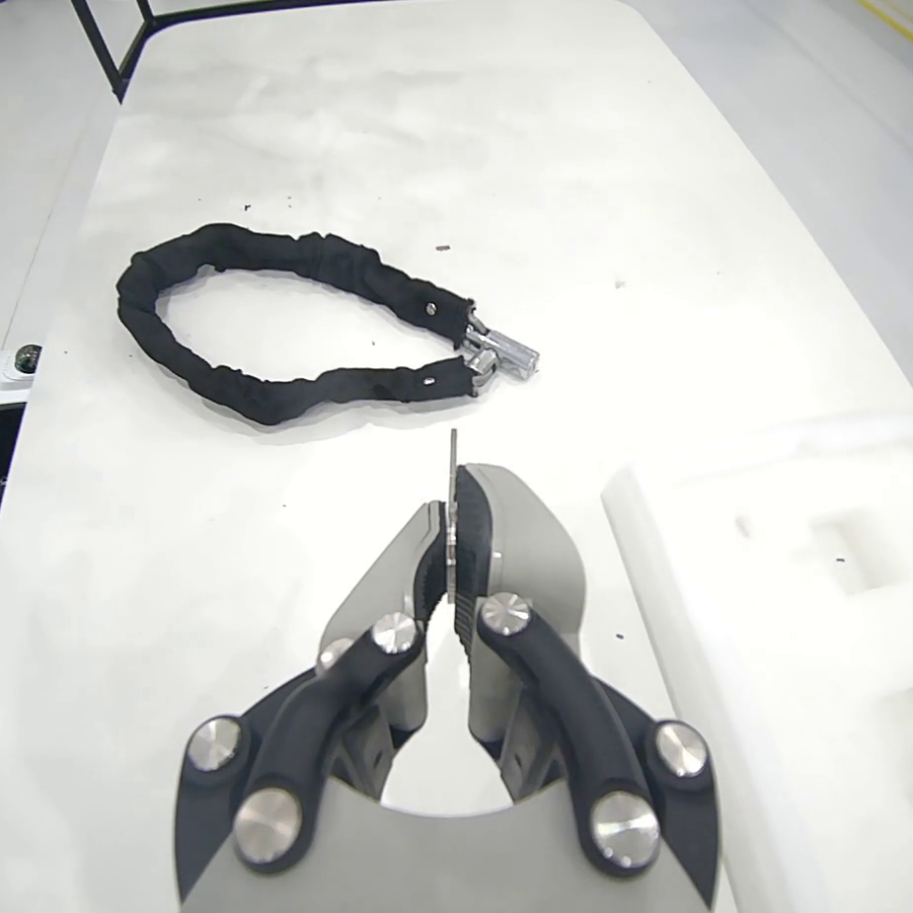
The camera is 0.246 metres above the work surface.
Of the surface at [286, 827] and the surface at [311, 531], the surface at [286, 827] is higher.
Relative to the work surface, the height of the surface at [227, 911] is 0.182 metres.
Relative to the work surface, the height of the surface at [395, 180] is 0.000 metres.
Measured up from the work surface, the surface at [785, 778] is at 0.033 metres.
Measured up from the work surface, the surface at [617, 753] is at 0.174 metres.
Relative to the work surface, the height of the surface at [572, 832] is 0.178 metres.
